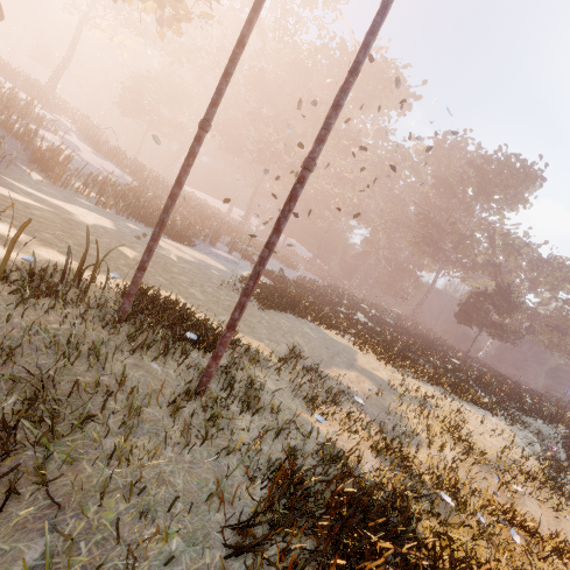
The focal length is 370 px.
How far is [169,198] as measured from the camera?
6347 millimetres

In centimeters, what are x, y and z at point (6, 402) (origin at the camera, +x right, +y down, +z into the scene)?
(-315, 134, 424)

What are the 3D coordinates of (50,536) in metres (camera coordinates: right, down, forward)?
(-2.02, 2.18, 3.20)

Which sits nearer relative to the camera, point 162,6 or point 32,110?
point 162,6

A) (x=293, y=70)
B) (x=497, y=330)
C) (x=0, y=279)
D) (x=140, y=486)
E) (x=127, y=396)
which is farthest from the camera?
(x=293, y=70)

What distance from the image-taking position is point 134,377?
5334 millimetres

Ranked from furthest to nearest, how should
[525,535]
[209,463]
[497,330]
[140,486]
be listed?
1. [497,330]
2. [525,535]
3. [209,463]
4. [140,486]

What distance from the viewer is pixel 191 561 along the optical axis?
3266mm

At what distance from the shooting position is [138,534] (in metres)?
3.33

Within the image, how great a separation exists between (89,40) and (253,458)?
76728mm

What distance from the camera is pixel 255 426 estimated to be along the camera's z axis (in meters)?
5.75

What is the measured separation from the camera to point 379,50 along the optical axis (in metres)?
61.0

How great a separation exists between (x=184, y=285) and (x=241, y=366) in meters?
5.63

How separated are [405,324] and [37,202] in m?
39.6

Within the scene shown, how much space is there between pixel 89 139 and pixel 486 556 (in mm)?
40319

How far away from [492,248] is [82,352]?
171 feet

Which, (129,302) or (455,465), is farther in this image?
(455,465)

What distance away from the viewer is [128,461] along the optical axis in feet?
12.6

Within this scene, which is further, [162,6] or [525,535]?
[162,6]

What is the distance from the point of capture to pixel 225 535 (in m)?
3.60

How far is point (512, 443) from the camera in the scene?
11663 mm

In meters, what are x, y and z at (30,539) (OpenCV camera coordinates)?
(-2.17, 2.18, 3.17)

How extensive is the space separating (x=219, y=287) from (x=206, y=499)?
10.8m
